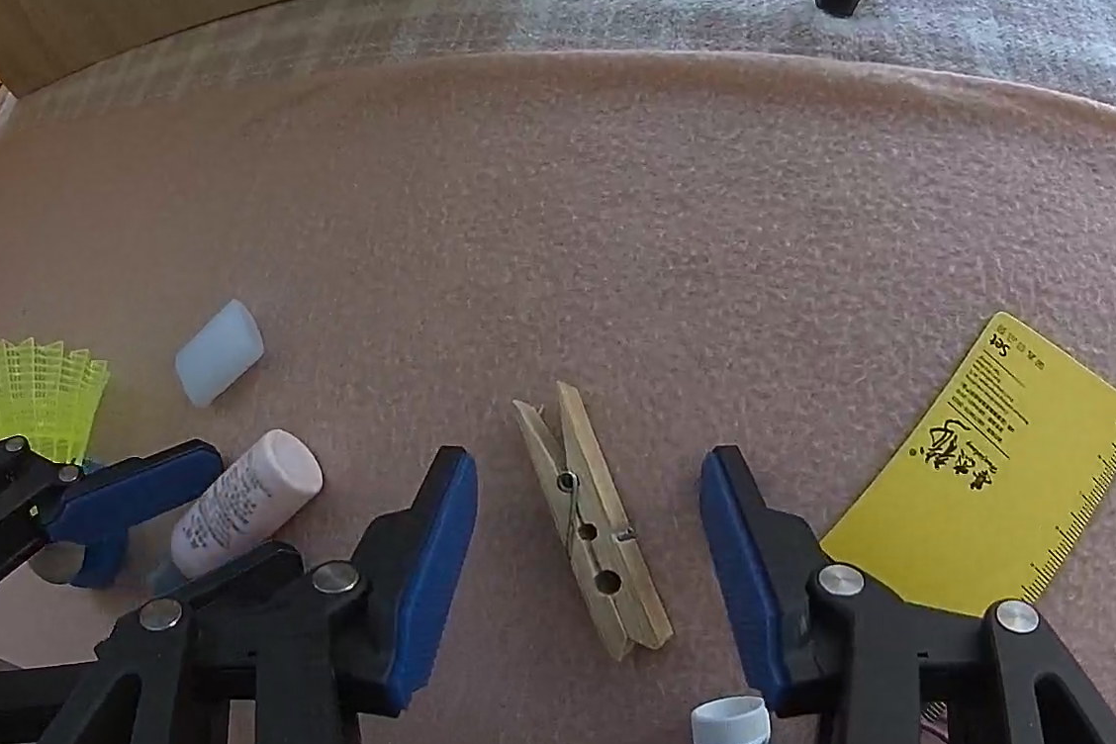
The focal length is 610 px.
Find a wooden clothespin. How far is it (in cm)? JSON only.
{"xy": [623, 603], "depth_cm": 11.1}
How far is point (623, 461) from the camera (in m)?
0.131
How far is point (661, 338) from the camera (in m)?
0.138
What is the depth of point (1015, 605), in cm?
6.3
